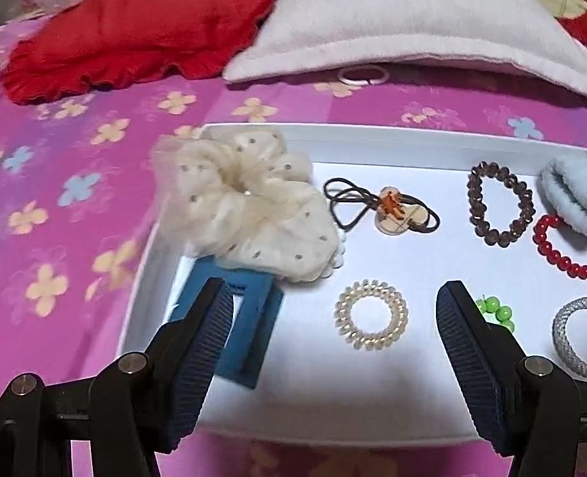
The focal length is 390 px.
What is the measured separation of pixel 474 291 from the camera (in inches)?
8.83

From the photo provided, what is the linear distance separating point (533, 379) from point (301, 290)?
170mm

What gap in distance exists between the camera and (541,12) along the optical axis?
12.40 inches

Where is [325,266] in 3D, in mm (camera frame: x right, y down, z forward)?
(17, 15, 214)

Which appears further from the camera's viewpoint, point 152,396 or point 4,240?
point 4,240

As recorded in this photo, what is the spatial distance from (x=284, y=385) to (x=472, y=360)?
131 millimetres

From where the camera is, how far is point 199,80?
384 mm

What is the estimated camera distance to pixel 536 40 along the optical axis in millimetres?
307

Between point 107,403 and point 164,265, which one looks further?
point 164,265

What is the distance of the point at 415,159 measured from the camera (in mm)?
285

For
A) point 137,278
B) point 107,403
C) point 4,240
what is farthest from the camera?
point 4,240

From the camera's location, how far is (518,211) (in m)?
0.26

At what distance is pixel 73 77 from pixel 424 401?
46.4cm

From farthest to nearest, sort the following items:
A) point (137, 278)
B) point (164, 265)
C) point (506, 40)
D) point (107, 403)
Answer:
point (506, 40), point (164, 265), point (137, 278), point (107, 403)

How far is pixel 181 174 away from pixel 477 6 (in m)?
0.32

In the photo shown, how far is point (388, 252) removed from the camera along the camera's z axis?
0.805 ft

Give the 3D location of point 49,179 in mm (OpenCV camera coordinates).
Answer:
(-221, -46, 304)

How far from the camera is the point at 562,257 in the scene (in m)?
0.23

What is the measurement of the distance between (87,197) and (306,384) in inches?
8.75

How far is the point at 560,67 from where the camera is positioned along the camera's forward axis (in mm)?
311

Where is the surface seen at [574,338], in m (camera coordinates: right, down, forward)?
(0.171, 0.068, 0.195)

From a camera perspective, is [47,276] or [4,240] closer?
[47,276]

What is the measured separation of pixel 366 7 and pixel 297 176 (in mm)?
209
